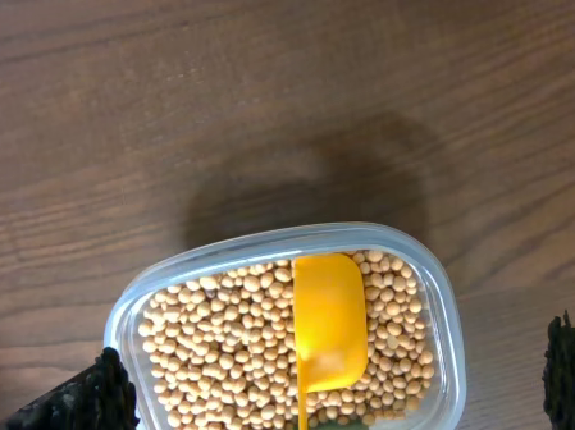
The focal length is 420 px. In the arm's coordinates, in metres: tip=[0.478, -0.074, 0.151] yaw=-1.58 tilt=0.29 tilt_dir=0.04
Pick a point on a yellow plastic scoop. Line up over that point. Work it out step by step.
Yellow plastic scoop: pixel (328, 306)
Spot straight below the gripper: (327, 278)
Error right in the picture: about 0.001 m
Error up in the picture: about -0.012 m
Picture right, in the arm's axes = (cos(yaw), sin(yaw)) = (cos(-1.58), sin(-1.58)) = (-0.009, -1.000)
Picture up, in the arm's axes = (-sin(yaw), cos(yaw)) = (1.000, -0.009)
Move = error right * picture right + error up * picture up = 0.001 * (-0.009, -1.000) + (-0.012) * (1.000, -0.009) = (-0.012, -0.001) m
New position = tip + move = (0.478, -0.074) + (-0.012, -0.001) = (0.466, -0.075) m
Distance to move = sqrt((-0.012)^2 + (-0.001)^2) = 0.012 m
Lined up already (within 0.02 m)? 0.012 < 0.02, so yes
